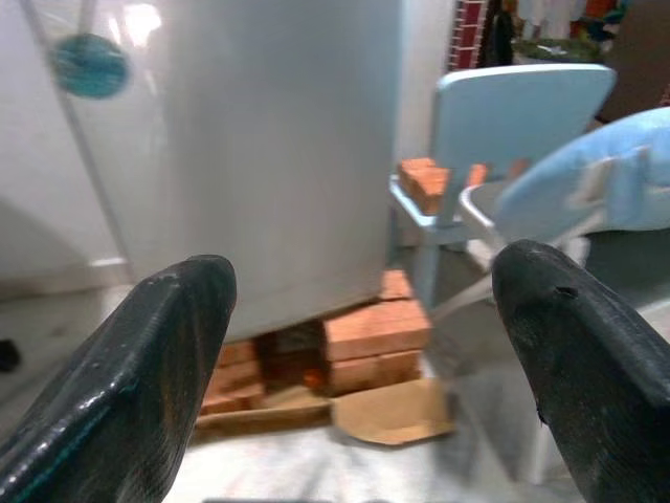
Prompt: What's the distance to the surface at x=438, y=151 from the camera position, in mm?
Response: 827

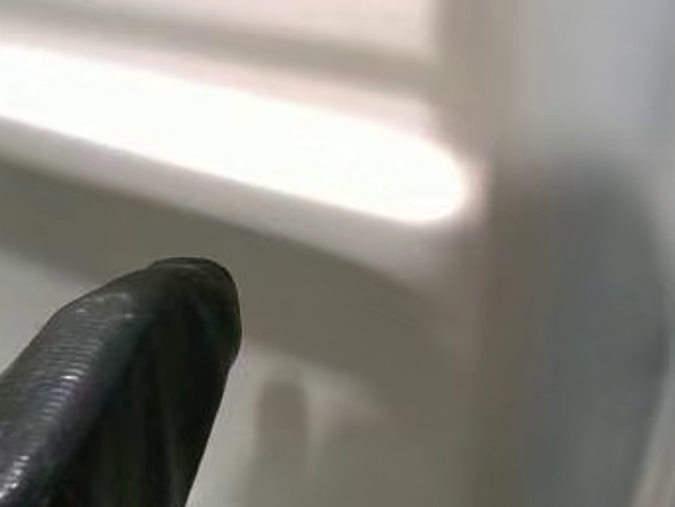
Prompt: What's the distance to the surface at x=570, y=301 from the camera position, in mm?
Response: 90

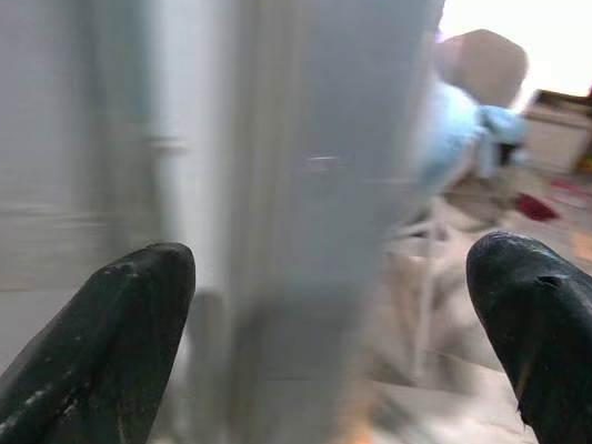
Prompt: What's the distance to the surface at x=103, y=312 from the camera position, in mm?
Response: 67

